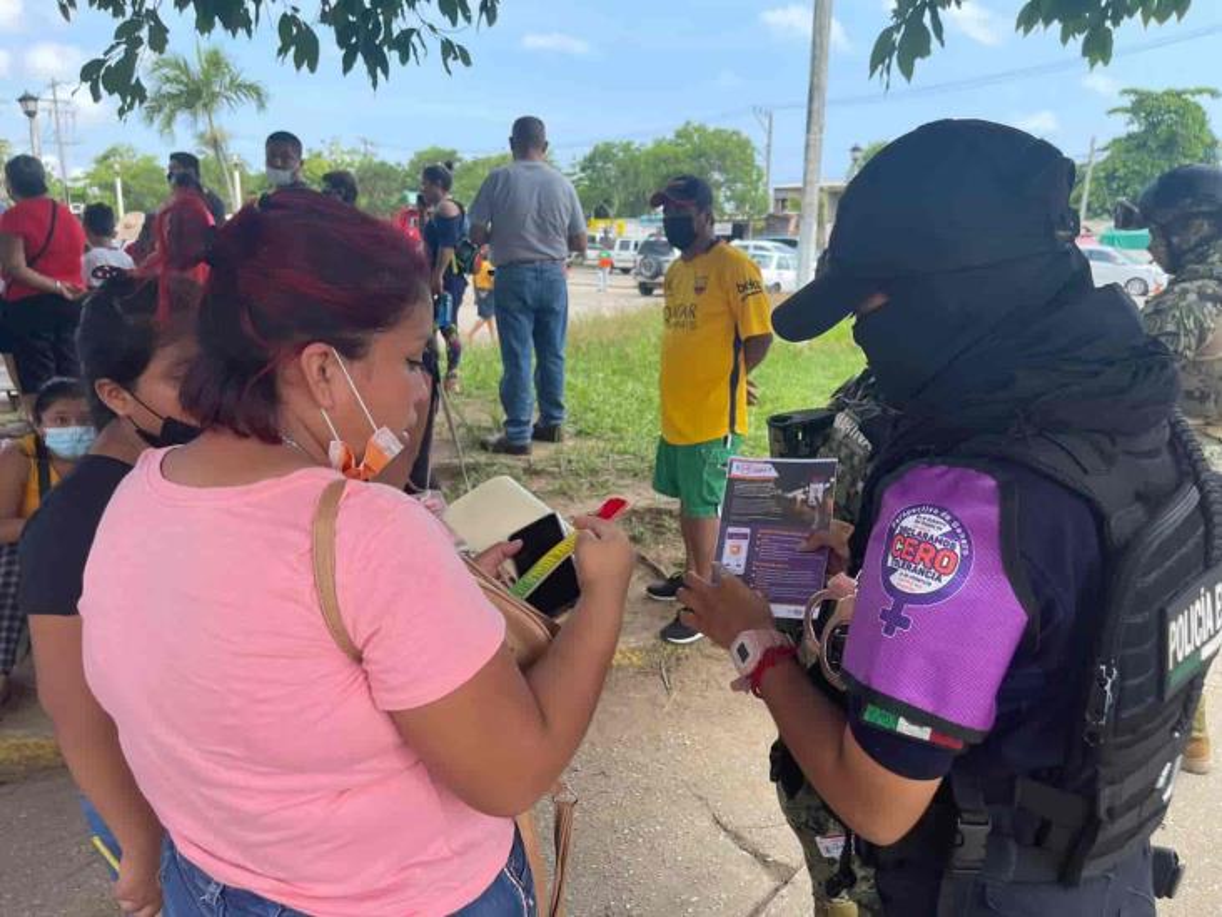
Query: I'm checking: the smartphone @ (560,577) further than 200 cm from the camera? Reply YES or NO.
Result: NO
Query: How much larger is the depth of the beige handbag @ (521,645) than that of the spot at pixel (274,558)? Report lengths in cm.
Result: roughly 16.5 cm
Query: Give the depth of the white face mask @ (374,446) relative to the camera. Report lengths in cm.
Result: roughly 114.5 cm
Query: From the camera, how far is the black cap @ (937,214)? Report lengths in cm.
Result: roughly 111.1 cm
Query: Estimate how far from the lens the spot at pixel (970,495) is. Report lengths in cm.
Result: roughly 106.6 cm
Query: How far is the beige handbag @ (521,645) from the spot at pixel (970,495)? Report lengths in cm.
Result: roughly 43.5 cm
